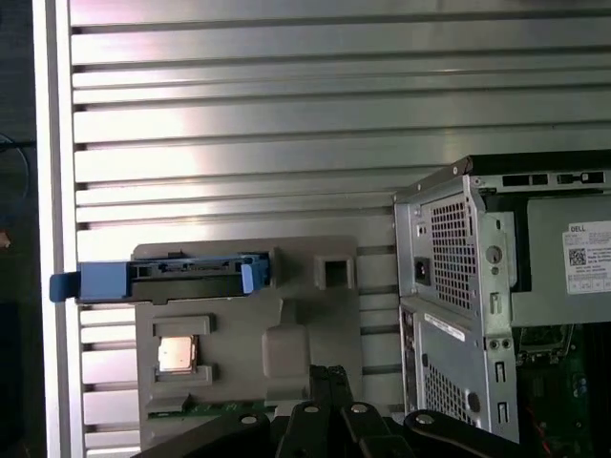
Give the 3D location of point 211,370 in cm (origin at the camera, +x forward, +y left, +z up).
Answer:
(35.2, 8.8, -12.9)

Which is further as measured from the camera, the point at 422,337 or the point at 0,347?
the point at 0,347

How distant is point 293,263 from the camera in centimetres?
37.1

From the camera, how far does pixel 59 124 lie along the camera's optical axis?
37.6cm

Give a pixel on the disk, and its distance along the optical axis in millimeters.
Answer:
(181, 279), 220 millimeters

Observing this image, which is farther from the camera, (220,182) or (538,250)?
(220,182)

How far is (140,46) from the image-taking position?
0.377m

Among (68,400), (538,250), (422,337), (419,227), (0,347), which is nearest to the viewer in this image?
(538,250)

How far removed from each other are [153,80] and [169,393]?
0.309 m

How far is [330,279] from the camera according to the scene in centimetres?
35.4

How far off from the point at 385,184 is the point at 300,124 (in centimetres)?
10.5

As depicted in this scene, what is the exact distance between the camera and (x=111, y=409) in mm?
366

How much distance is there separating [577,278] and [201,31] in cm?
38.6

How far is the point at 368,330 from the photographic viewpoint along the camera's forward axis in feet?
1.241

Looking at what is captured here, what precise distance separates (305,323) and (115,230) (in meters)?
0.208

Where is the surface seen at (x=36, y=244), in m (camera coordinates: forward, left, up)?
(1.174, 0.845, -0.036)

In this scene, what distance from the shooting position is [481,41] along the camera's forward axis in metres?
0.387

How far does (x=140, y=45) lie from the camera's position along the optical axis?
37.7cm
